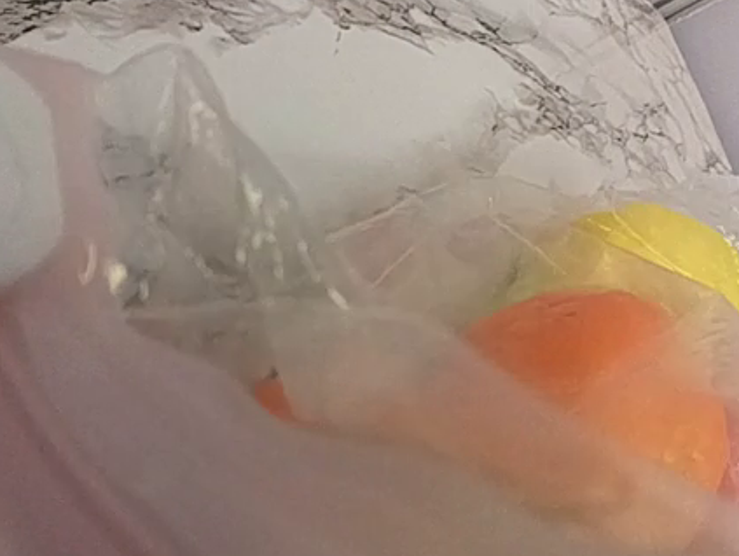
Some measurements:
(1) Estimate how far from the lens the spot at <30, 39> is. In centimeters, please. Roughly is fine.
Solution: roughly 12 cm
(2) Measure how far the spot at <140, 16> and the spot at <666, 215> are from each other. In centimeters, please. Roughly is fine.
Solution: roughly 17 cm
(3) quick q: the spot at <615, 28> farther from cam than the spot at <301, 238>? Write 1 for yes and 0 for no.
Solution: 1
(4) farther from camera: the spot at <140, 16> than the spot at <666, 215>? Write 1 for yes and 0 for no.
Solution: 0
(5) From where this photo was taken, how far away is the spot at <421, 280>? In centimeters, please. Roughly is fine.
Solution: roughly 16 cm
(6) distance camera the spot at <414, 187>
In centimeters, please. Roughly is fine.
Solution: roughly 19 cm
